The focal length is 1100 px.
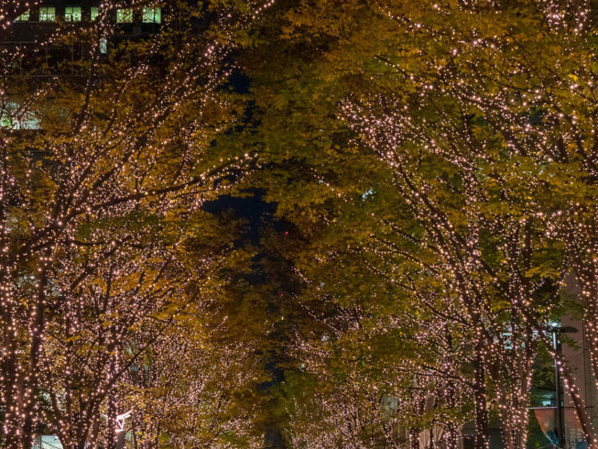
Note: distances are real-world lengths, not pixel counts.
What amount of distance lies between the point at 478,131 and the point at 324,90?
303 centimetres

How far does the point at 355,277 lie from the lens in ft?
95.7

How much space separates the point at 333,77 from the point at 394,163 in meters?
2.38

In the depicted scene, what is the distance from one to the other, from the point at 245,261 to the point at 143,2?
1661 centimetres

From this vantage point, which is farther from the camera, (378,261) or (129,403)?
(129,403)

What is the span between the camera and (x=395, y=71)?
62.7 ft

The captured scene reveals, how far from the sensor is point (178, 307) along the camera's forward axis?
92.5 ft

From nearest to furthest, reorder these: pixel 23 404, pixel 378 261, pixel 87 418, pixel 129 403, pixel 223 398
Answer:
pixel 23 404 < pixel 87 418 < pixel 378 261 < pixel 129 403 < pixel 223 398

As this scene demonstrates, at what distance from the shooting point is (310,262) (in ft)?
111

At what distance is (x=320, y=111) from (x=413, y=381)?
19271mm

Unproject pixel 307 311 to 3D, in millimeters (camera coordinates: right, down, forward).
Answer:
(323, 3454, 44031)

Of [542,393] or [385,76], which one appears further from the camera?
[542,393]

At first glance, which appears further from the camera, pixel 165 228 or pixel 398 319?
pixel 398 319

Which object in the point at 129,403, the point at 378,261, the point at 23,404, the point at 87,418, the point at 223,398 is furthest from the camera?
the point at 223,398

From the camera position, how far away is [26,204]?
68.7ft

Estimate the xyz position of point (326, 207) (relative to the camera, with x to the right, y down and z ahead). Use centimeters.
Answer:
(75, -47, 3065)

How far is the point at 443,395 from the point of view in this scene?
3470cm

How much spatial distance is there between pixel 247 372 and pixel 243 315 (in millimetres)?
9925

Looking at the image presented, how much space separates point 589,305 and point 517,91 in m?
4.58

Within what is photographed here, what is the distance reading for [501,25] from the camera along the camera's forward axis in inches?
664

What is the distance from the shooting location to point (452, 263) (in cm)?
2263

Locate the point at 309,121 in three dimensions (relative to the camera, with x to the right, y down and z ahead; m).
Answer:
(0.19, -2.01, 21.68)

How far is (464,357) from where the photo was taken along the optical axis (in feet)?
109
